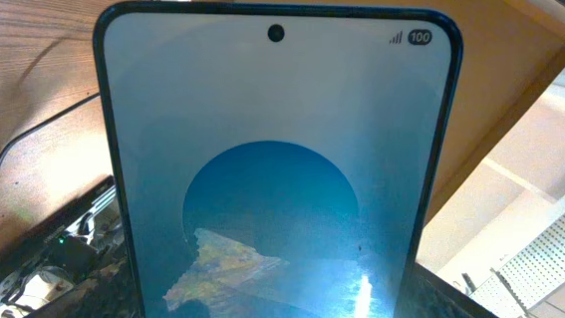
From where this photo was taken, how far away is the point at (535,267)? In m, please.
about 2.500 meters

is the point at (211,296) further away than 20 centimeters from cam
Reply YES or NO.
NO

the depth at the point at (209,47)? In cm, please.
about 6.7 centimeters

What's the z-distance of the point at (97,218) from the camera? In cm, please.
about 60.7 centimeters

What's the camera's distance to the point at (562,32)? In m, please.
about 0.792 meters

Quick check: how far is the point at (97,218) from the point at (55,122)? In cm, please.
about 28.5 centimeters

